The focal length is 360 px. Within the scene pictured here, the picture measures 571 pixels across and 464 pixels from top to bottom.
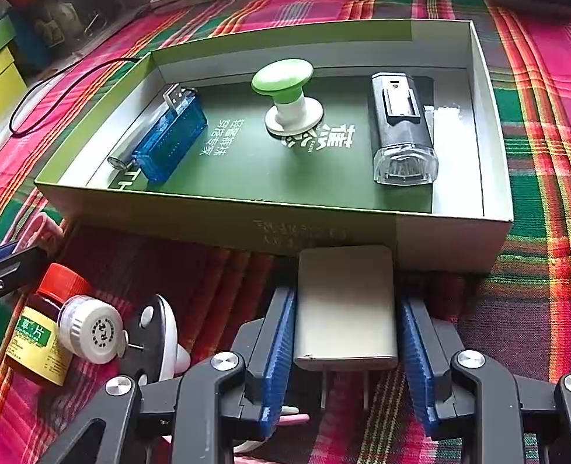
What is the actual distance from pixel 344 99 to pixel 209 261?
0.121m

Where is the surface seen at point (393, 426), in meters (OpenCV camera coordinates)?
(0.033, 0.065, 0.102)

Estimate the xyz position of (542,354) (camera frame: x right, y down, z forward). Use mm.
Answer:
(87, 46, 97)

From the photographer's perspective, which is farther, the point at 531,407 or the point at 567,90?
the point at 567,90

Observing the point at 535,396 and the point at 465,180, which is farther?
the point at 465,180

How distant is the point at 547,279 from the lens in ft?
0.365

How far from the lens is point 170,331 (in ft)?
0.391

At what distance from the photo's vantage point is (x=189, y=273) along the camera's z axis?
160 millimetres

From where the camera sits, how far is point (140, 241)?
0.178 metres

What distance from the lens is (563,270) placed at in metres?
0.110

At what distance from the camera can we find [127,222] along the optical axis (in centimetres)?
17.1

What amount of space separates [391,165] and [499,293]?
6.9cm

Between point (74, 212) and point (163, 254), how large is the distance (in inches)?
2.83

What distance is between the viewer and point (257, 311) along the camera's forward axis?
0.461 feet

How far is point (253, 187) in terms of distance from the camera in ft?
0.582

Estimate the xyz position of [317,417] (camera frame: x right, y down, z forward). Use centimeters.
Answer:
(0.9, 6.4, 11.1)

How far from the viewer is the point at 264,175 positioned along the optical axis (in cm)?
18.0

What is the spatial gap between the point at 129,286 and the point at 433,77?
20.8cm

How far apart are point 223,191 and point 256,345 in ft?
0.351

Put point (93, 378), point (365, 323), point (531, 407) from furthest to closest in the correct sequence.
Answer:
1. point (93, 378)
2. point (365, 323)
3. point (531, 407)

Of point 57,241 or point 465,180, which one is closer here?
point 465,180

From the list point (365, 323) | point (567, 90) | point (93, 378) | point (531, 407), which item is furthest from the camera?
point (567, 90)

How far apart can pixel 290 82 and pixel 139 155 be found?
0.299 ft
